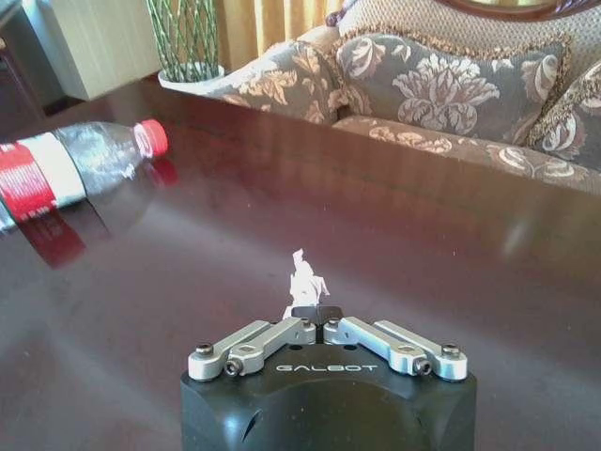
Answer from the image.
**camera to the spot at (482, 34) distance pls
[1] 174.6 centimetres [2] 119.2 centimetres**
2

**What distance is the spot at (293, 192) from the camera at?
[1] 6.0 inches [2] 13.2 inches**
2

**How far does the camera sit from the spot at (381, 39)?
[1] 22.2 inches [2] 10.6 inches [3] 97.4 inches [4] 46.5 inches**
4

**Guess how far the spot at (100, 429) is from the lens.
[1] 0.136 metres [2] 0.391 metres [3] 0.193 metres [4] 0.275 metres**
3

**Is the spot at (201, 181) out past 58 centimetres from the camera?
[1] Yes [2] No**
2

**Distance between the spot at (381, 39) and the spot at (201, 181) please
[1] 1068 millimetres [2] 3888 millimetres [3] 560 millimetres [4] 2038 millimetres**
1

